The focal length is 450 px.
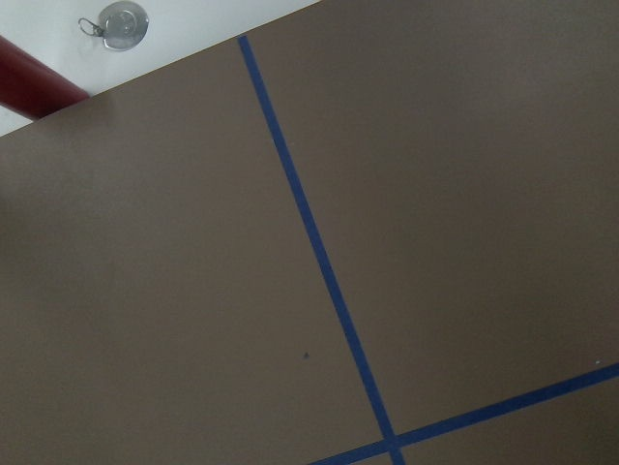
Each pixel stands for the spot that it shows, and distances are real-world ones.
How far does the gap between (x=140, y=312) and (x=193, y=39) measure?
0.970 ft

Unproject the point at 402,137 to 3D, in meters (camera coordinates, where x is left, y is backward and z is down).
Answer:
(-0.085, -0.409, -0.089)

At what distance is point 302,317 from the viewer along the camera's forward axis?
0.40 m

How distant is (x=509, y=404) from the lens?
14.65 inches

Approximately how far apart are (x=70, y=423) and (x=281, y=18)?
1.432 feet

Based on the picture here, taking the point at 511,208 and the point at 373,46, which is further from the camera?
the point at 373,46

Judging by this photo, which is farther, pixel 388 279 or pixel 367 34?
pixel 367 34

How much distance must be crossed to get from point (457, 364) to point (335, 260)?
137mm

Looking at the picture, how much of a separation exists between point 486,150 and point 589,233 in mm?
111

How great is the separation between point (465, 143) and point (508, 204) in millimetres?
65

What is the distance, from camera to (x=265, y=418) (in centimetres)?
39.8

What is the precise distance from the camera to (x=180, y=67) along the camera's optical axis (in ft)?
1.46

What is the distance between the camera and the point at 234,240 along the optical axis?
42.0 cm

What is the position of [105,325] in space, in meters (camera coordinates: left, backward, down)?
(0.194, -0.428, 0.087)

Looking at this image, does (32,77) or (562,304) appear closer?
(562,304)

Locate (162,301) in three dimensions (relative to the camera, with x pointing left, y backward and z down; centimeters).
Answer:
(13.9, -42.3, 6.3)

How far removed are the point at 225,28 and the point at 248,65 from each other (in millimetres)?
81

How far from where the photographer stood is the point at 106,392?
42.0 centimetres

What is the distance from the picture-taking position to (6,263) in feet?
1.47

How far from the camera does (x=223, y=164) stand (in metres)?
0.43

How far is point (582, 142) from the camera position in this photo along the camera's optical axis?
387 millimetres
